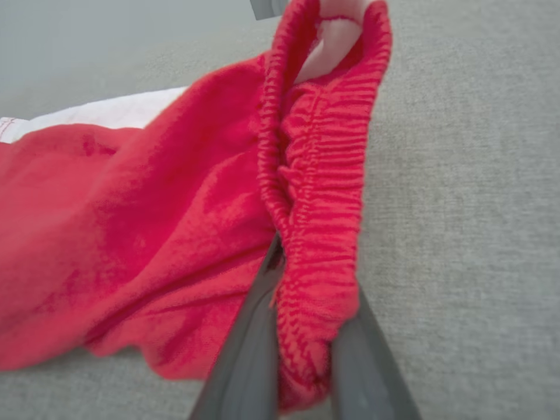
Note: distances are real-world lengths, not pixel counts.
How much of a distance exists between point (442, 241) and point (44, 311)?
0.16 metres

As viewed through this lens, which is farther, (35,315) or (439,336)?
(35,315)

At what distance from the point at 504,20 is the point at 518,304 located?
18.0 cm

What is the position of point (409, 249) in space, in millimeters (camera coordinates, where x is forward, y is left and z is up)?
(99, -46, -14)

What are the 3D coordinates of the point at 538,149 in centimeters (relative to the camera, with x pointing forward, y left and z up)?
(10.6, -10.2, 2.4)

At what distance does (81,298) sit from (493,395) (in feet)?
0.48

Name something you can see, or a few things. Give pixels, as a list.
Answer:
- gathered elastic waistband [318,193]

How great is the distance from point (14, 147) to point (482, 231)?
26.3 centimetres

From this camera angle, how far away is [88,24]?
63.6cm

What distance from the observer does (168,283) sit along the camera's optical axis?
11.1 cm

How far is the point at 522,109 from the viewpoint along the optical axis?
0.391 ft

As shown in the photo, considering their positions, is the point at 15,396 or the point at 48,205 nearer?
the point at 15,396

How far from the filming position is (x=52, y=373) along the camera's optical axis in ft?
0.38

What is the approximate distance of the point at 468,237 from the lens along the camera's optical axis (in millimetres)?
96

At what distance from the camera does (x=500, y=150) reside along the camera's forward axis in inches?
4.35

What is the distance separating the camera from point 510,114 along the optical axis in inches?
4.70

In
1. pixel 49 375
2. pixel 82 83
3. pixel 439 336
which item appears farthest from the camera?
pixel 82 83

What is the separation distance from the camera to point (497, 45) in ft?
0.49
